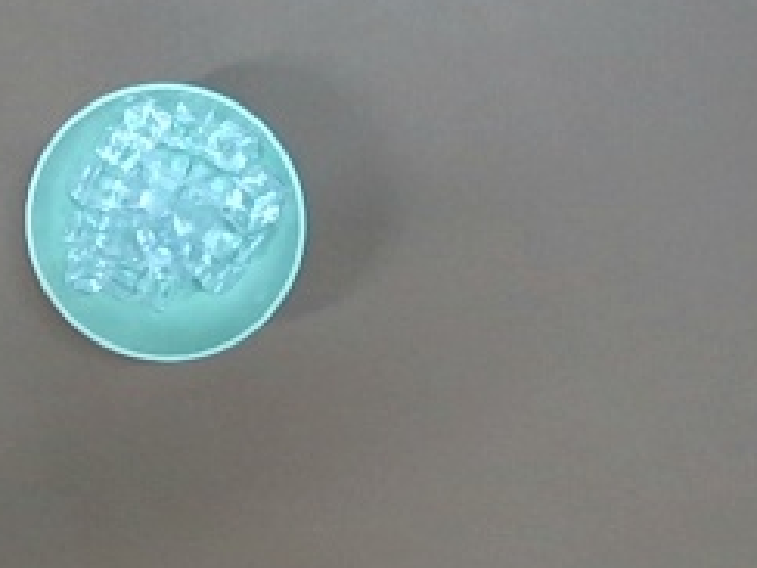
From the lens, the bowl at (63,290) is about 23 inches away.
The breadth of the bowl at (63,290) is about 5 inches.
